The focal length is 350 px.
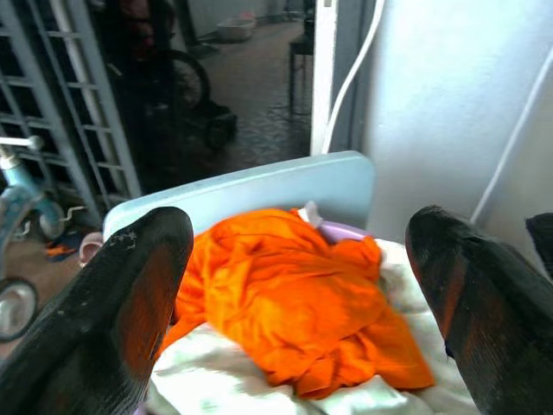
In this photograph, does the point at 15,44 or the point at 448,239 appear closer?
the point at 448,239

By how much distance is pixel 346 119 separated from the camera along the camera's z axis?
0.790 metres

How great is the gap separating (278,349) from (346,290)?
81 mm

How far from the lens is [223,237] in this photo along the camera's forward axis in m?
0.400

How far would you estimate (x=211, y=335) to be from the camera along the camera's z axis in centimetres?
30.3

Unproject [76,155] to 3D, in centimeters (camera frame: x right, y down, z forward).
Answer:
(-62.3, -16.4, 106.8)

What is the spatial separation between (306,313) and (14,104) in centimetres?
118.6

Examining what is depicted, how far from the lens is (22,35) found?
0.901 metres

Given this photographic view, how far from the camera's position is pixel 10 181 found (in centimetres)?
103.1

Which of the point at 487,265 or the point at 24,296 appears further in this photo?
the point at 24,296

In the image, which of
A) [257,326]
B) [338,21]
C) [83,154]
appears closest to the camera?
[257,326]

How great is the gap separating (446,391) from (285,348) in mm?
133

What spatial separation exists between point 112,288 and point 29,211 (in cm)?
126.8

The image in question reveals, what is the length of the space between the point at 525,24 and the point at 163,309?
0.806 meters

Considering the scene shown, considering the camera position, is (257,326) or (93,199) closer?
(257,326)

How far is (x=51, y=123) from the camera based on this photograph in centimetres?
101.8

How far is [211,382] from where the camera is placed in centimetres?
25.8

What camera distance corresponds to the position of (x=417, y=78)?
74.1 cm

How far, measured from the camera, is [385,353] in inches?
10.69

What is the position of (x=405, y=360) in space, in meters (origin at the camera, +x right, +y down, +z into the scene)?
(0.100, 0.120, 0.275)

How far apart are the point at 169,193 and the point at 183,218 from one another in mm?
318

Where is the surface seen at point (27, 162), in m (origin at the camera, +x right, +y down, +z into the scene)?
(-0.842, -0.152, 1.159)

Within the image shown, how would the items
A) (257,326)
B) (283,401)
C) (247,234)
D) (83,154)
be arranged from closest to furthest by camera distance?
(283,401) < (257,326) < (247,234) < (83,154)
